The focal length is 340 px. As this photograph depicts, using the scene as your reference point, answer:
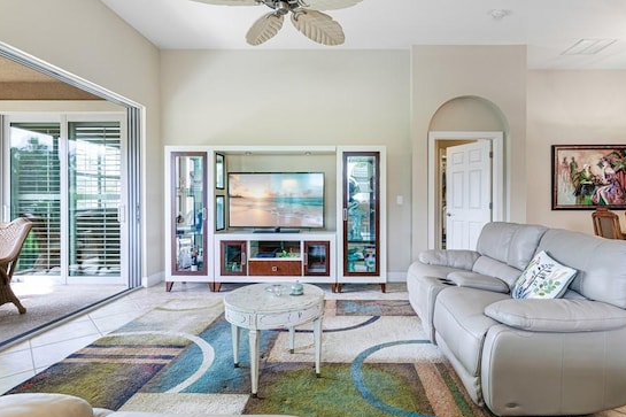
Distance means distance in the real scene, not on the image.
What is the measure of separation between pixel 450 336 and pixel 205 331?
1.99m

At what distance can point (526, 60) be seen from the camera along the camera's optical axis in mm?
4288

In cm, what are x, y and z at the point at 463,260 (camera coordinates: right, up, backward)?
(144, -49, -317)

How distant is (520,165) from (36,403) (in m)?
4.89

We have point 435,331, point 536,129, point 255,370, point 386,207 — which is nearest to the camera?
point 255,370

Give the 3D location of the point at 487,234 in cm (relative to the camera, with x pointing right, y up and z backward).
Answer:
(169, -25, -318)

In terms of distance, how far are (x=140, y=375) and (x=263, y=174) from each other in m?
2.73

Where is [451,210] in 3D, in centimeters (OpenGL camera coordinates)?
(212, -3, -503)

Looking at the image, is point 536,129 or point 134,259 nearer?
point 134,259

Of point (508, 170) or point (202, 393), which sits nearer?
point (202, 393)

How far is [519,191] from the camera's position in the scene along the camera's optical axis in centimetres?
425

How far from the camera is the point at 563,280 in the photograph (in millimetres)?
1925

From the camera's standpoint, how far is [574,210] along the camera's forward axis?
5.05 metres

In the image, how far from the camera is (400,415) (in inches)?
68.2

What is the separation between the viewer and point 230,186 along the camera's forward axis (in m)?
4.47

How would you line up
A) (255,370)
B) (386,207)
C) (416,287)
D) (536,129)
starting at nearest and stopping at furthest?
(255,370), (416,287), (386,207), (536,129)

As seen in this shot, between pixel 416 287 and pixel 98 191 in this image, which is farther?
pixel 98 191

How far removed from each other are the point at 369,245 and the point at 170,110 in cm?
322

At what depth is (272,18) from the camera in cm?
250

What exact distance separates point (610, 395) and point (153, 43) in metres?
5.48

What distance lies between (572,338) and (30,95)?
6.07 meters

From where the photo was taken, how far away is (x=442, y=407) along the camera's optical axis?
1796 millimetres

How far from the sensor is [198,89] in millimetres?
4631
